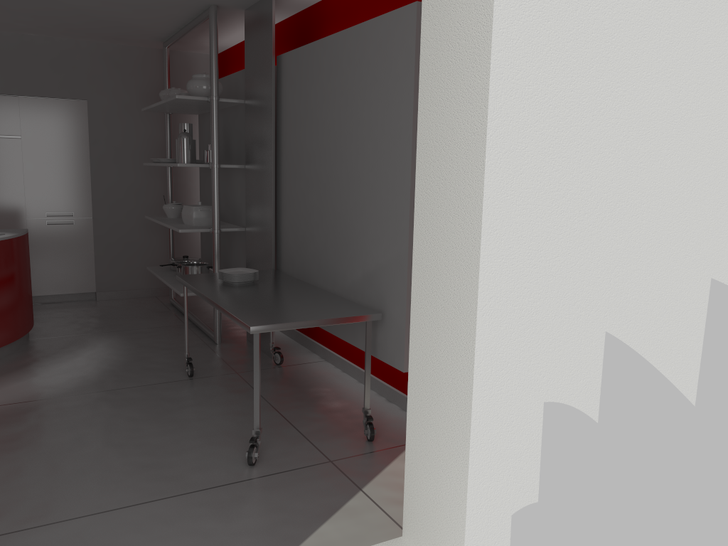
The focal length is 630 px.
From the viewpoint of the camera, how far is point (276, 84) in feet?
14.8

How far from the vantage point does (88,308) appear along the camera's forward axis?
6213mm

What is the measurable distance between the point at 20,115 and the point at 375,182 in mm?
4381

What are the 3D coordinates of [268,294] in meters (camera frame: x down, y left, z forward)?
(0.13, 0.56, 3.70)

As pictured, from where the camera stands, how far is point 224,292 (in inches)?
147

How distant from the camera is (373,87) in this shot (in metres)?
3.33

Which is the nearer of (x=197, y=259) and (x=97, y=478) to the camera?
(x=97, y=478)

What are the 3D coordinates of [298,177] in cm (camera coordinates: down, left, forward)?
(-65, 44, 426)

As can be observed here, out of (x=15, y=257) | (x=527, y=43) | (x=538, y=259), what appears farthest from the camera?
(x=15, y=257)

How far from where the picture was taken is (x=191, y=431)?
3407 millimetres

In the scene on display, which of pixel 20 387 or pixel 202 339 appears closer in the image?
pixel 20 387

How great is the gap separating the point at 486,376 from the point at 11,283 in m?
4.20

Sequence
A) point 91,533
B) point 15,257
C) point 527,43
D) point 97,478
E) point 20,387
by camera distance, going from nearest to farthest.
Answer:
point 527,43, point 91,533, point 97,478, point 20,387, point 15,257

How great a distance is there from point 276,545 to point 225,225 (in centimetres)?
343

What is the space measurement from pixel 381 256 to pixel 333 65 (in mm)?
1224

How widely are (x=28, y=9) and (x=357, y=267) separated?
358 cm

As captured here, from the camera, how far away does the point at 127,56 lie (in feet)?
20.9

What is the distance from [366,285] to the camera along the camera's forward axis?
11.5 feet

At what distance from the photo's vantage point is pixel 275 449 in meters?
3.22

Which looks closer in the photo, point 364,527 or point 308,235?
point 364,527

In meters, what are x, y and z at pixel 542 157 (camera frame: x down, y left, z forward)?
(-0.29, -0.45, 1.60)

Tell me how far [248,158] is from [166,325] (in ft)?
5.80

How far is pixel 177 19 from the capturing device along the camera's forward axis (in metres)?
5.18
